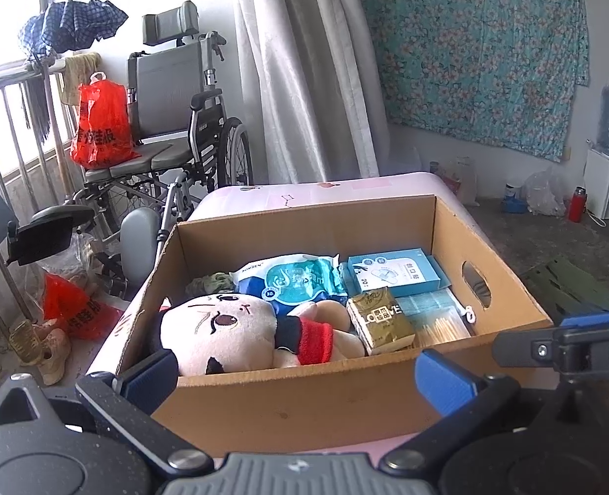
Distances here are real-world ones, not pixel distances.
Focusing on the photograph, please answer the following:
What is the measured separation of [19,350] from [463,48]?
2.252 m

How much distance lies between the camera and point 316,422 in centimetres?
29.1

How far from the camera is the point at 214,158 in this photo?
4.644ft

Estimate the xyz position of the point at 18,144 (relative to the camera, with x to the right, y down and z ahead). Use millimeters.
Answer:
(-1276, -481, 1209)

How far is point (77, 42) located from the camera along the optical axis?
3.457ft

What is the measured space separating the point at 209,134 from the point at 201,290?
103.2 cm

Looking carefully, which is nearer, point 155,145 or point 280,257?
point 280,257

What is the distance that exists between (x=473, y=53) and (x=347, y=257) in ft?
4.817

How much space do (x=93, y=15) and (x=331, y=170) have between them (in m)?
1.108

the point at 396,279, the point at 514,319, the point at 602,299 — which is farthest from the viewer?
the point at 602,299

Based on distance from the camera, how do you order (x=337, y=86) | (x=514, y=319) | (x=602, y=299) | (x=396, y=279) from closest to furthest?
1. (x=514, y=319)
2. (x=396, y=279)
3. (x=602, y=299)
4. (x=337, y=86)

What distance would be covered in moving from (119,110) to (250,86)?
1.694 feet

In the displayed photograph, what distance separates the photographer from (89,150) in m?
1.134

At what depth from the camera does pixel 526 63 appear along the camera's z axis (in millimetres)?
1394

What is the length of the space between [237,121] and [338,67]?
639 millimetres

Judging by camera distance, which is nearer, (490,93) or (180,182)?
(180,182)

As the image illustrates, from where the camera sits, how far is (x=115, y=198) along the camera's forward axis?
54.17 inches

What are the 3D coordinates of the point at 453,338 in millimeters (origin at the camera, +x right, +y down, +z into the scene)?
(181, 109, 406)

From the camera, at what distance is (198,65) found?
1.430m

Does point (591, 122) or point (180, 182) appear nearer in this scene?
point (180, 182)

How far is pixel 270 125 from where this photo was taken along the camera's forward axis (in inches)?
46.13

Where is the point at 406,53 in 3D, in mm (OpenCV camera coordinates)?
(466, -886, 1445)

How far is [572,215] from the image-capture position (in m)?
1.567
